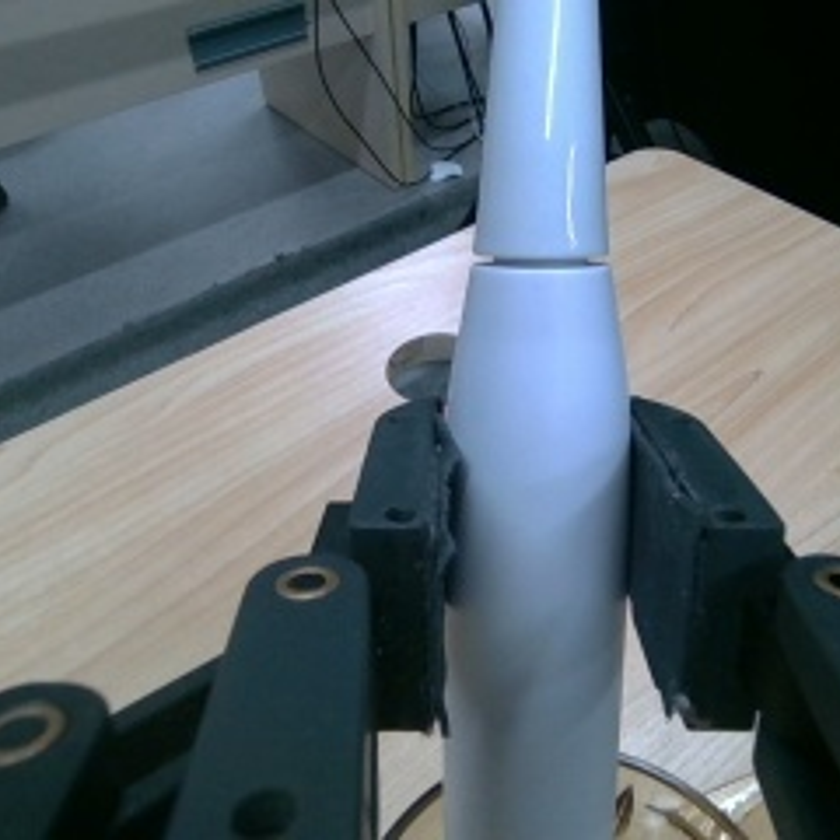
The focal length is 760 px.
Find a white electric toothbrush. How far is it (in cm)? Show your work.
Pixel: (540, 393)
Opposite edges: (449, 418), (627, 421)
Apparent size = √((627 − 449)² + (421 − 418)²) = 178 px
True size ≈ 2.2 cm
Depth = focal length × true size / apparent size = 760 × 2.2 / 178 = 9.4 cm
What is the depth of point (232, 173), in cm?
169.9
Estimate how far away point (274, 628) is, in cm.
6.5
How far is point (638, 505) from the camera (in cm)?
9.4
